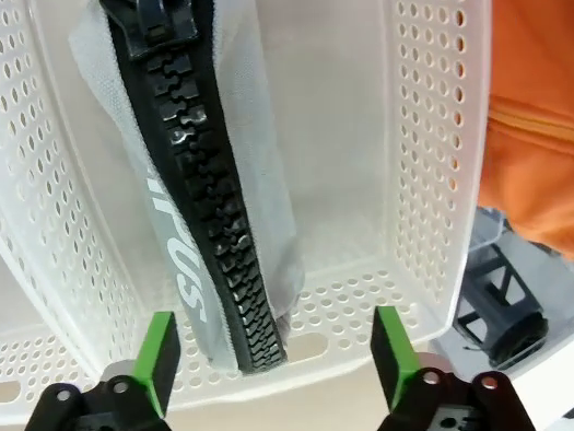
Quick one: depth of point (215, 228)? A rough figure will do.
134 mm.

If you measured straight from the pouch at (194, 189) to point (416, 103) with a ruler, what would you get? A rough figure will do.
About 139 mm.

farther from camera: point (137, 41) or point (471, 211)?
I think point (471, 211).

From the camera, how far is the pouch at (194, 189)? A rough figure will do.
Roughly 125 mm.

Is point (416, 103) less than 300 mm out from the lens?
Yes

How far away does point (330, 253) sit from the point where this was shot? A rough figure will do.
Looks like 275 mm.

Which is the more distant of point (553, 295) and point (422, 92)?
Point (553, 295), I'd say.

